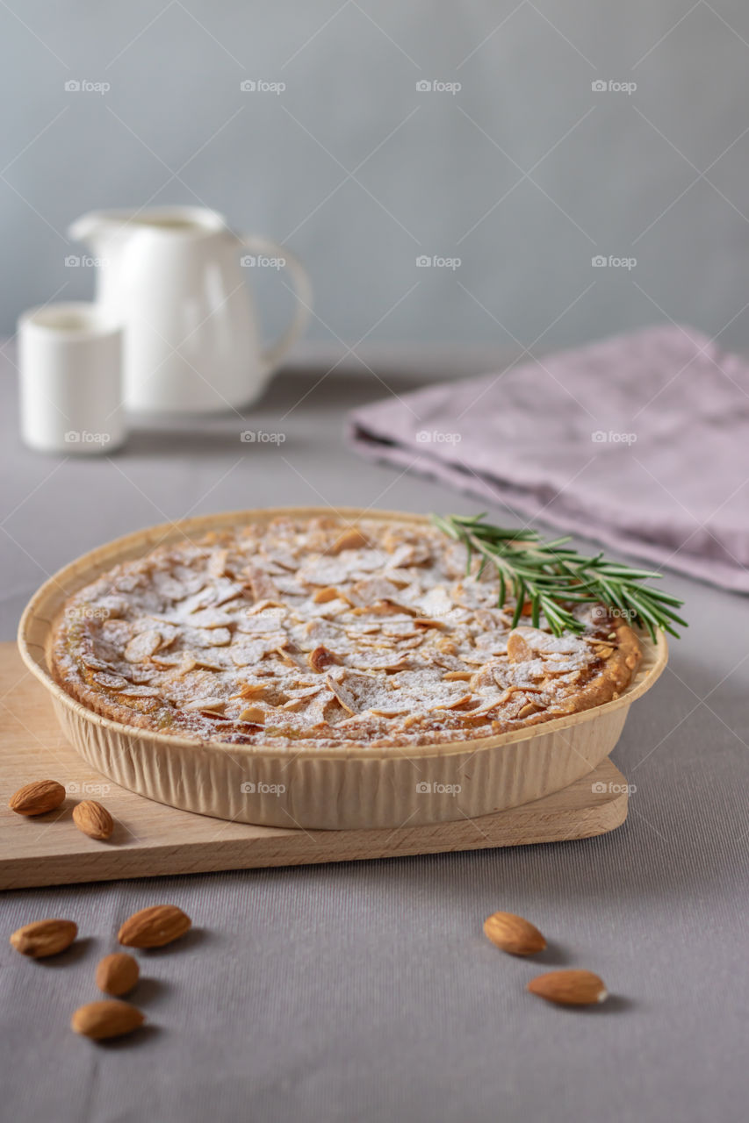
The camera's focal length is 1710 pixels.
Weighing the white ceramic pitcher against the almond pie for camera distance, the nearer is the almond pie.
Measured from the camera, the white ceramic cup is 727 mm away.
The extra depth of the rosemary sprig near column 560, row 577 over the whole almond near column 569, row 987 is 116 mm.
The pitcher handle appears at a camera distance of 832 mm.
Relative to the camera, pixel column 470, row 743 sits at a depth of 488 mm.
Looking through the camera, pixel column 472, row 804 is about 503 mm away.
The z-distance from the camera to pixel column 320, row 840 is 499 mm.
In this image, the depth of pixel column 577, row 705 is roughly 512 mm.
